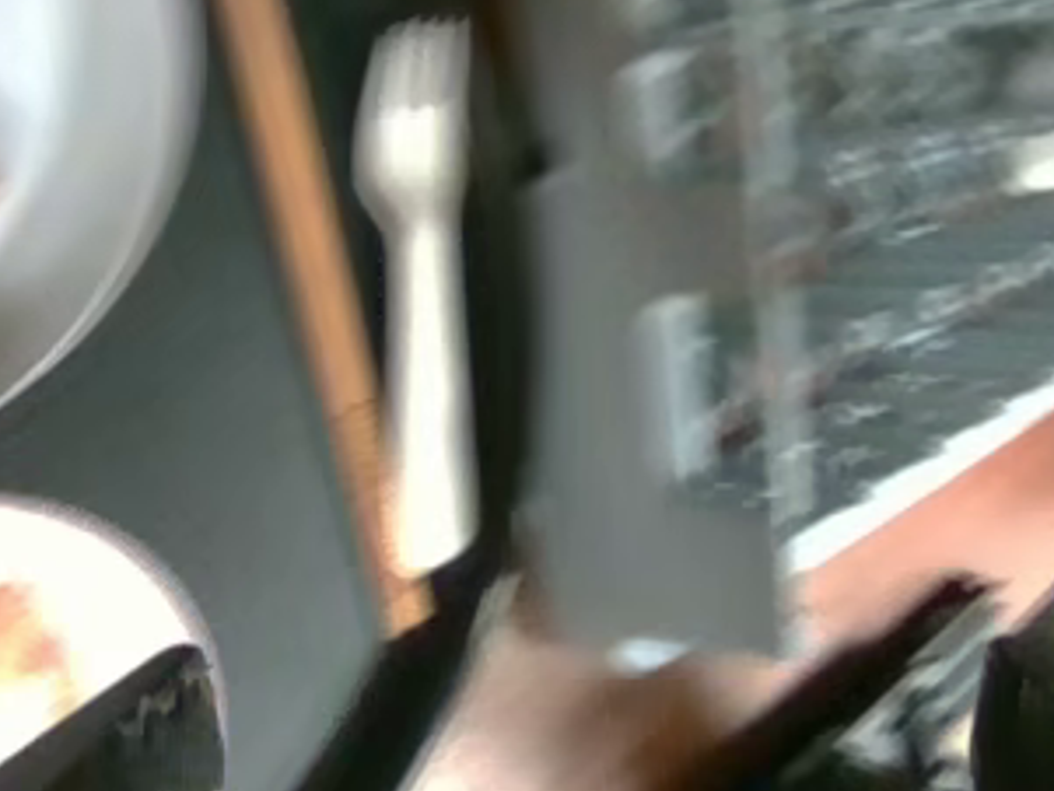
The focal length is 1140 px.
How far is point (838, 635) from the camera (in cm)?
53.7
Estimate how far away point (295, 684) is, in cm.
32.0
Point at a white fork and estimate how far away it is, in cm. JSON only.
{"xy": [411, 127], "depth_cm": 33.3}
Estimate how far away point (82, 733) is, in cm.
7.5
